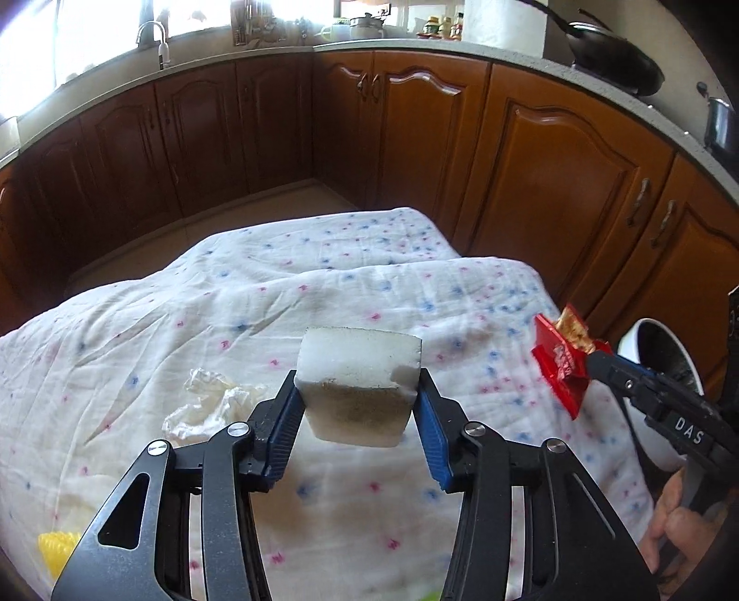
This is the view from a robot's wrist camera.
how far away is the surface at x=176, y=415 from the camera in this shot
Approximately 132 millimetres

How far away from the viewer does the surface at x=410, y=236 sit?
Approximately 420 millimetres

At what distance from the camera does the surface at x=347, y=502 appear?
Approximately 140 millimetres

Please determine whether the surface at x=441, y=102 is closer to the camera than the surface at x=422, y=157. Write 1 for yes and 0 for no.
1

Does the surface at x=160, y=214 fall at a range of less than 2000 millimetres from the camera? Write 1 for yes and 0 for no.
1

